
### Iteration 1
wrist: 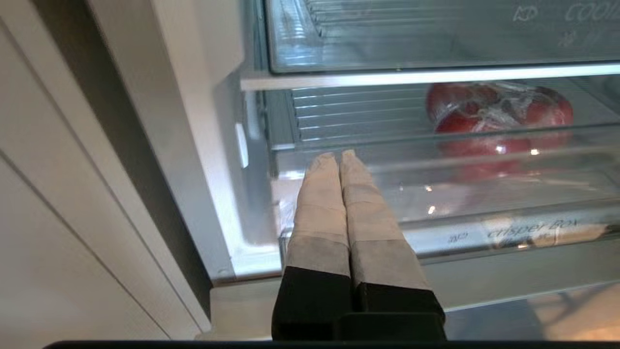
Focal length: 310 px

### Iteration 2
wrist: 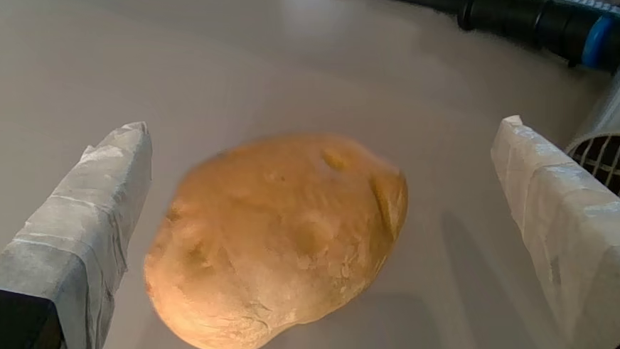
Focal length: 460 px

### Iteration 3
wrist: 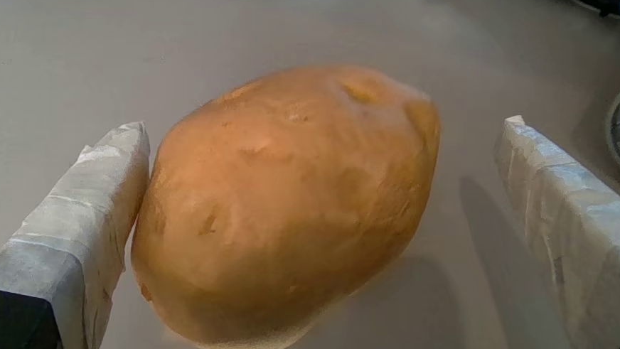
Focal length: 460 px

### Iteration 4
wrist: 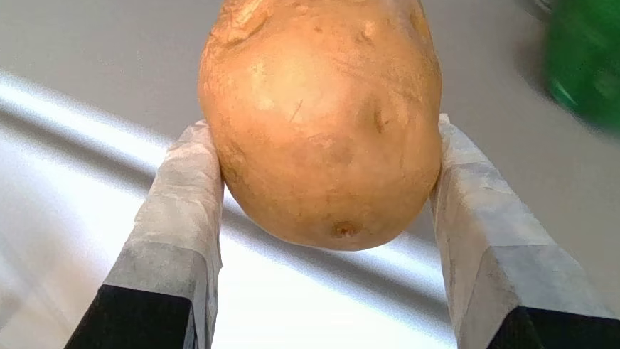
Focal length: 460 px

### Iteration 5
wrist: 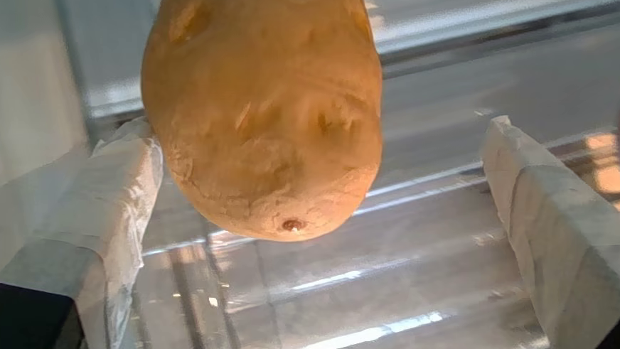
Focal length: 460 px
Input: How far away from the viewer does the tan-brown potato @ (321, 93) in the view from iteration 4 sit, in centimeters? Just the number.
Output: 8.9
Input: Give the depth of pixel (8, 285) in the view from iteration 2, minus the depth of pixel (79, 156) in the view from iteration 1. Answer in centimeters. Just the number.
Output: -15.1
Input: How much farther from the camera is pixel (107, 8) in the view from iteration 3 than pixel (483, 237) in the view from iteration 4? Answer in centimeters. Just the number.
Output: 12.8
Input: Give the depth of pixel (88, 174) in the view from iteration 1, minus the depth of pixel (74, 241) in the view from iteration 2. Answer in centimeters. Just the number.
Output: 15.5
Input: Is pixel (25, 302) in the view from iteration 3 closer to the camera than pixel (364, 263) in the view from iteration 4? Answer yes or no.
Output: Yes.
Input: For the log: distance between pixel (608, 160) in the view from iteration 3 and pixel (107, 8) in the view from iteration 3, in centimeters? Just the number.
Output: 23.5
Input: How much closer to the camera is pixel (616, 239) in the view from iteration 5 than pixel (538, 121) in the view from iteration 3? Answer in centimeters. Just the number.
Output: 12.2
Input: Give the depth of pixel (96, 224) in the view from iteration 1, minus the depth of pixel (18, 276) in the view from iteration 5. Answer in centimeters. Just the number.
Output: 19.3
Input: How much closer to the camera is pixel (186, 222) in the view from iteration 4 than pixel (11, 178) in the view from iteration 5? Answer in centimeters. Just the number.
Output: 2.4
